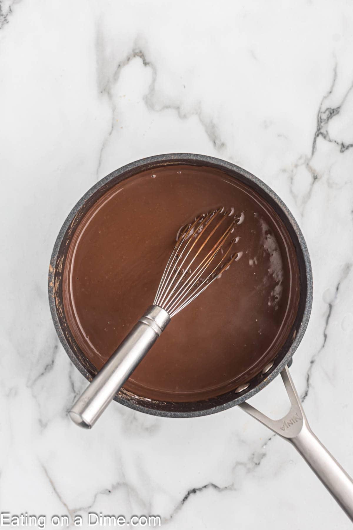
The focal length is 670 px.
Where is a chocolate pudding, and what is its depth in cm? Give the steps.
Pixel: (140, 263)
Edge pixels: (83, 219), (280, 347)
Size in the image = sqrt((280 - 83)^2 + (347 - 219)^2) = 235 px
Physical size ≈ 19.1 cm
Depth = focal length * physical size / size in the image = 670 * 19.1 / 235 = 54.5 cm
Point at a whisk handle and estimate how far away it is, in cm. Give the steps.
Pixel: (118, 368)
Edge pixels: (76, 424), (163, 309)
Size in the image = sqrt((163 - 76)^2 + (424 - 309)^2) = 144 px
Physical size ≈ 9.7 cm
Depth = focal length * physical size / size in the image = 670 * 9.7 / 144 = 45.1 cm
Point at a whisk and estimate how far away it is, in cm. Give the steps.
Pixel: (169, 299)
Edge pixels: (78, 424), (233, 210)
Size in the image = sqrt((233 - 78)^2 + (424 - 210)^2) = 264 px
Physical size ≈ 21.2 cm
Depth = focal length * physical size / size in the image = 670 * 21.2 / 264 = 53.8 cm
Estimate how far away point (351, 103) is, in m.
0.581
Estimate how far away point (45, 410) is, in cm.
57.7
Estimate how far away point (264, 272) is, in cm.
54.4
